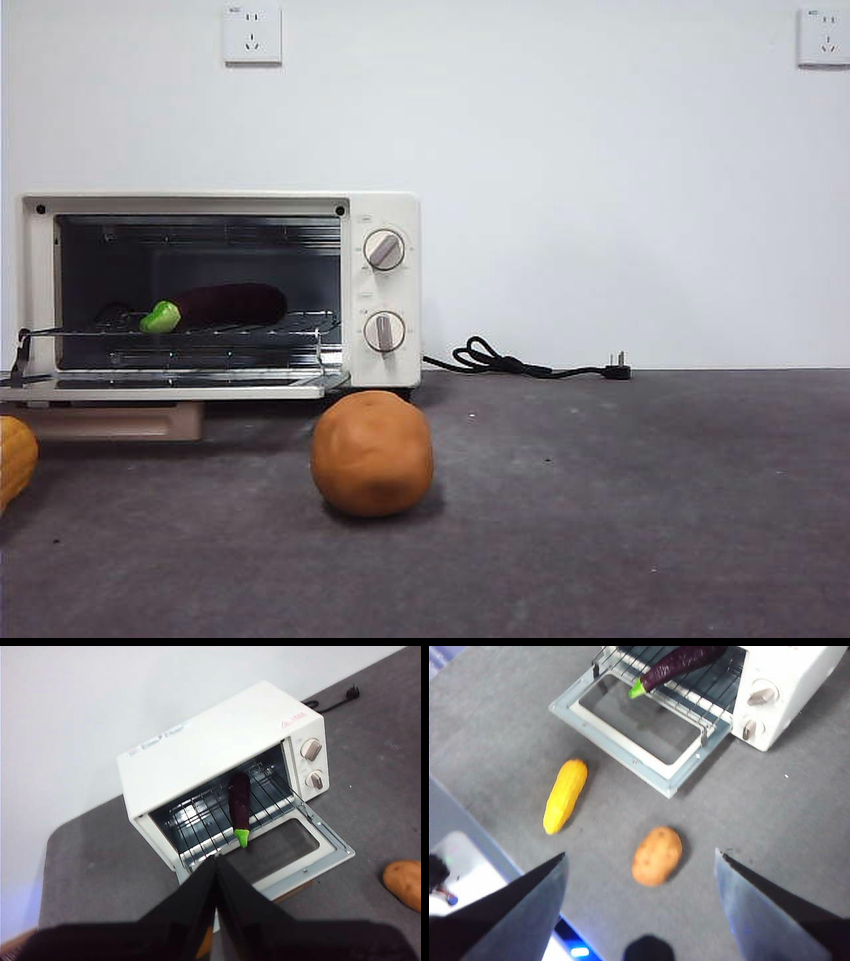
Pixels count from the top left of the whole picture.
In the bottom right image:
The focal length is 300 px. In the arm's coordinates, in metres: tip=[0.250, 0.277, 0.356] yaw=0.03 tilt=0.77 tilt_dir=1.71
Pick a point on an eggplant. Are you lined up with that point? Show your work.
Eggplant: at (679, 662)
Spot straight below the gripper: (666, 906)
Gap right in the picture ≈ 0.030 m
Gap up in the picture ≈ 0.341 m
Picture right, in the arm's axes = (cos(yaw), sin(yaw)) = (cos(0.03), sin(0.03)) = (1.000, 0.030)
Picture up, in the arm's axes = (-sin(yaw), cos(yaw)) = (-0.030, 1.000)
Move = gap right × picture right + gap up × picture up = 0.030 × (1.000, 0.030) + 0.341 × (-0.030, 1.000) = (0.020, 0.342) m
New position = tip + move = (0.250, 0.277) + (0.020, 0.342) = (0.270, 0.619) m
Distance to move = √(0.020² + 0.342²) = 0.343 m
Lined up (within 0.02 m)? 0.343 ≥ 0.02, so no
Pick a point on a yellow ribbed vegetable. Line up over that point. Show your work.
Yellow ribbed vegetable: at (565, 795)
Spot straight below the gripper: (666, 906)
Gap right in the picture ≈ -0.161 m
Gap up in the picture ≈ 0.171 m
Picture right, in the arm's axes = (cos(yaw), sin(yaw)) = (cos(0.03), sin(0.03)) = (1.000, 0.030)
Picture up, in the arm's axes = (-sin(yaw), cos(yaw)) = (-0.030, 1.000)
Move = gap right × picture right + gap up × picture up = -0.161 × (1.000, 0.030) + 0.171 × (-0.030, 1.000) = (-0.166, 0.166) m
New position = tip + move = (0.250, 0.277) + (-0.166, 0.166) = (0.084, 0.443) m
Distance to move = √((-0.166)² + 0.166²) = 0.235 m
Lined up before the move (within 0.02 m)? 0.235 ≥ 0.02, so no
